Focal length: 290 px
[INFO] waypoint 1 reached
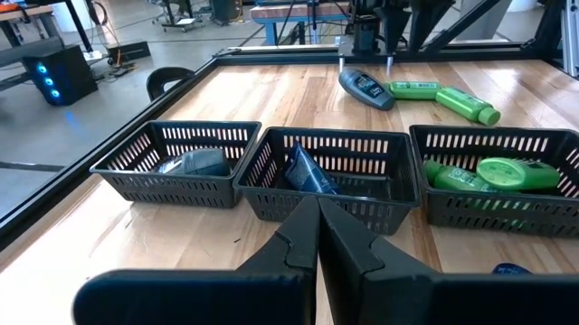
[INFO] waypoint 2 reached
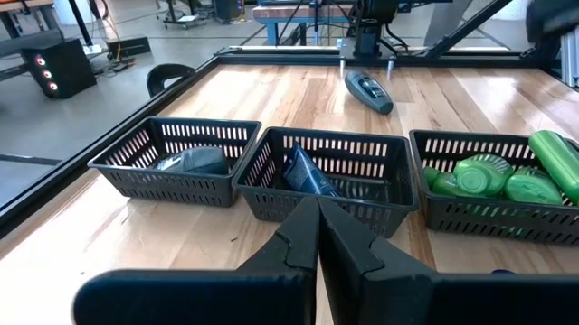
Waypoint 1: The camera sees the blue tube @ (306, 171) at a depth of 0.31 metres.
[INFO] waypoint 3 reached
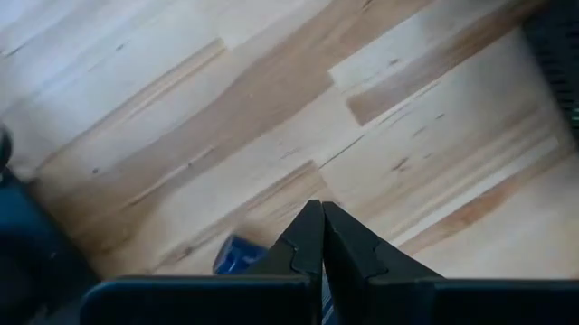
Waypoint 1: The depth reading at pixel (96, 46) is 4.79 metres.
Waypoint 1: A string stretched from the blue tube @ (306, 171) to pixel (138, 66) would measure 4.98 metres.
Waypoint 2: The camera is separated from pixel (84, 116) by 2.84 metres.
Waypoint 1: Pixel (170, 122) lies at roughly 0.38 metres from the camera.
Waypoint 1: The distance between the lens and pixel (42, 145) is 2.55 metres.
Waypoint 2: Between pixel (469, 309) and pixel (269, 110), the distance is 0.50 metres.
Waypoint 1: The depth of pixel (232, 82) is 0.66 metres.
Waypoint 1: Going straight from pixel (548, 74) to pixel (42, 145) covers 3.34 metres.
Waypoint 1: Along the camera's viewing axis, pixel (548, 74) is 0.56 metres out.
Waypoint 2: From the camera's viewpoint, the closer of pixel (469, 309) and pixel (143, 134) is pixel (469, 309).
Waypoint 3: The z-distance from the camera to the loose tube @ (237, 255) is 0.19 metres.
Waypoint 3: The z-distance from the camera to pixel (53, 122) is 0.19 metres.
